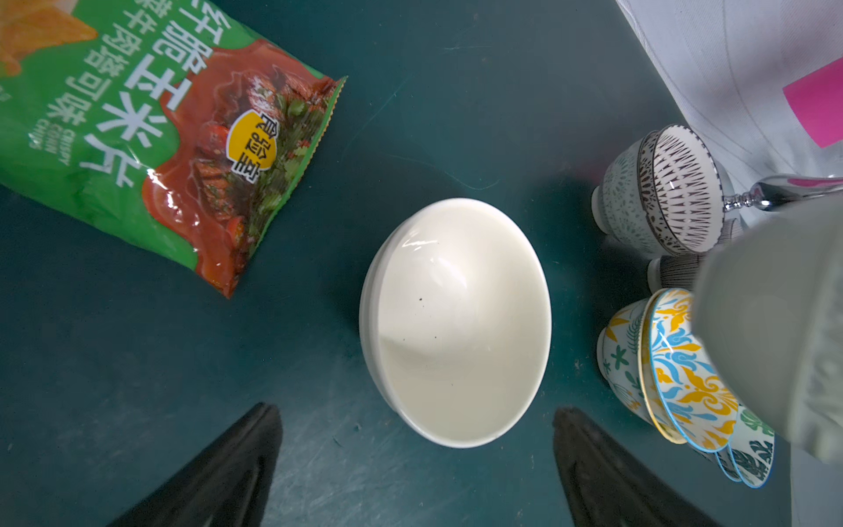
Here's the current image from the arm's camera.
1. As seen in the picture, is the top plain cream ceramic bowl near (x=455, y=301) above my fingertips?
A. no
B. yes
B.
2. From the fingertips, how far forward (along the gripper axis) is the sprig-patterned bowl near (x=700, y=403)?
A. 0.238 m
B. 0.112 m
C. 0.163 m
B.
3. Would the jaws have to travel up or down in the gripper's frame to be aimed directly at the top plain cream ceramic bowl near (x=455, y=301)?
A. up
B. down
B.
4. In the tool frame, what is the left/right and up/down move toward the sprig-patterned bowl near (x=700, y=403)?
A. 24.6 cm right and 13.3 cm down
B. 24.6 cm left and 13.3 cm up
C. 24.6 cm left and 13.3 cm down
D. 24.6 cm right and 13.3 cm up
A.
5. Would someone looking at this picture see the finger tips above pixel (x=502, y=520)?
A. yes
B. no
A.
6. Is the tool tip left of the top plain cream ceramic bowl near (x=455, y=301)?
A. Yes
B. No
A.
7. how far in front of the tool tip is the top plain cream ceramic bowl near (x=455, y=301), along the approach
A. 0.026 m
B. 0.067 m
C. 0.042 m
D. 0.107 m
D.
